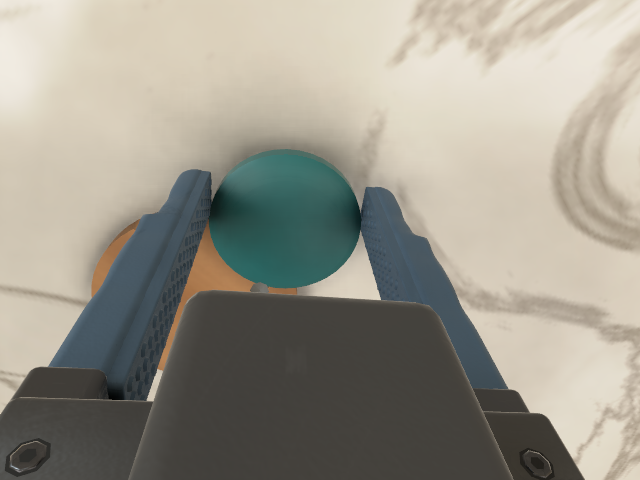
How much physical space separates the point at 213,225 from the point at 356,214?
0.06 meters

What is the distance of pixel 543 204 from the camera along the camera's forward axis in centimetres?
20.7

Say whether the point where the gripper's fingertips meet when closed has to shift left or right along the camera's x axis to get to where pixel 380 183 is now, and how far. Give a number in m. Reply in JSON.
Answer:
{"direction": "right", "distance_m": 0.041}

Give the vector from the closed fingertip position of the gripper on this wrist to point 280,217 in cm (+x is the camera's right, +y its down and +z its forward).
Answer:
(-0.3, 0.8, -0.6)

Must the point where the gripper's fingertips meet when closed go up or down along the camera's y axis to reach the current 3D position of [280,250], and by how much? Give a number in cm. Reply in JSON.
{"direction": "down", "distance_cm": 2.1}

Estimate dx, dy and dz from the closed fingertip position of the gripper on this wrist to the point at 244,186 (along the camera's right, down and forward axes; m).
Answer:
(-0.015, -0.003, -0.013)

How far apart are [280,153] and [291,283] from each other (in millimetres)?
55

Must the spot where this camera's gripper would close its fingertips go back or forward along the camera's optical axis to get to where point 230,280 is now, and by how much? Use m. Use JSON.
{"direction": "forward", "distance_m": 0.037}

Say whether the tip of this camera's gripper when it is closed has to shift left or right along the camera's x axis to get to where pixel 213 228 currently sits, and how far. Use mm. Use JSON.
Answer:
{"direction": "left", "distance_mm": 29}

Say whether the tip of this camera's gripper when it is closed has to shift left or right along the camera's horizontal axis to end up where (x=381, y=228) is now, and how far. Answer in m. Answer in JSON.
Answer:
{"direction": "right", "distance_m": 0.033}

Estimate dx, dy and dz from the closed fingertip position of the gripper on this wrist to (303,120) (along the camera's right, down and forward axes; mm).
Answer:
(6, -34, 11)

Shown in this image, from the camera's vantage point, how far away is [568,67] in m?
0.18

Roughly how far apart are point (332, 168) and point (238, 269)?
0.185 ft

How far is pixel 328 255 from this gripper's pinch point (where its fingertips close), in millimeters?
28

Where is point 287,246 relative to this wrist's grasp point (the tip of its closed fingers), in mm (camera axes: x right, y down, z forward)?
(0, 19, 1)

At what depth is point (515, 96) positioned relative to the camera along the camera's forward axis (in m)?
0.18

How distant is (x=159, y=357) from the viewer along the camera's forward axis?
0.10 meters

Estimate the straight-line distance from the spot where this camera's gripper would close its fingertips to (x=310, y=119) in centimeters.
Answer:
3.7

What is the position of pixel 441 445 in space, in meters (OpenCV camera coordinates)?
(0.010, 0.018, 0.036)

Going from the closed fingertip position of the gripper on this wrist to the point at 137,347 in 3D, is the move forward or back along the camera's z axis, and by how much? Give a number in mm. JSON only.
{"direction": "back", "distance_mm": 85}
